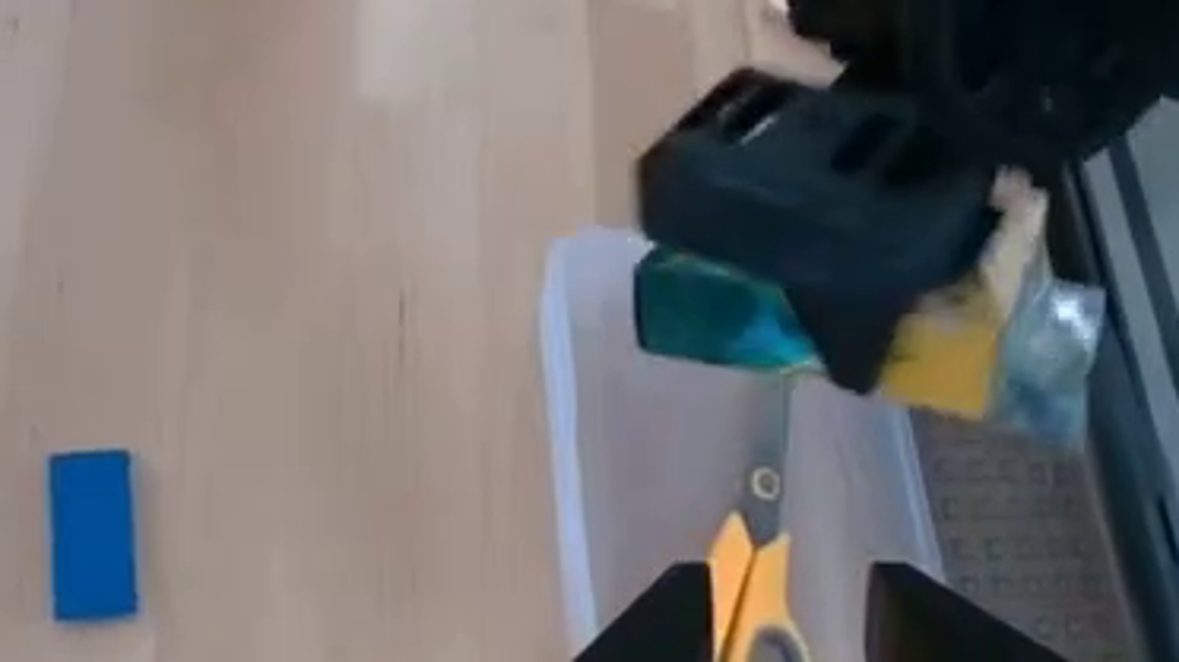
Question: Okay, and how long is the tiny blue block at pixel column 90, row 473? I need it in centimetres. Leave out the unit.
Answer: 4.9

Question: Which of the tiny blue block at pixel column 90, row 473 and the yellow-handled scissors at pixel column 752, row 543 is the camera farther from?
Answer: yellow-handled scissors

